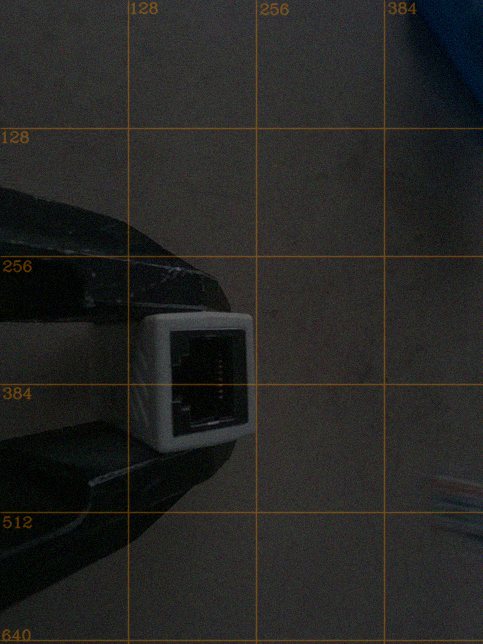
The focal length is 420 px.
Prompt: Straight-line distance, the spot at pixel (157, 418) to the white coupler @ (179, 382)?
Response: 7 millimetres

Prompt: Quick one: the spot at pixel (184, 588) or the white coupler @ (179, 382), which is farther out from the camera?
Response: The spot at pixel (184, 588)

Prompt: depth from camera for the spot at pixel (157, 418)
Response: 67 millimetres

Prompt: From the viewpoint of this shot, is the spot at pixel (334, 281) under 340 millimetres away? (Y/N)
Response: Y

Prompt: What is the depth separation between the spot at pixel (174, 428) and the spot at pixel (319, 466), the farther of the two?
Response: 73 millimetres

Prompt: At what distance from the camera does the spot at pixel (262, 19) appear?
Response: 113 millimetres

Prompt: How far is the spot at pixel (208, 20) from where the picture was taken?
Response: 103 millimetres

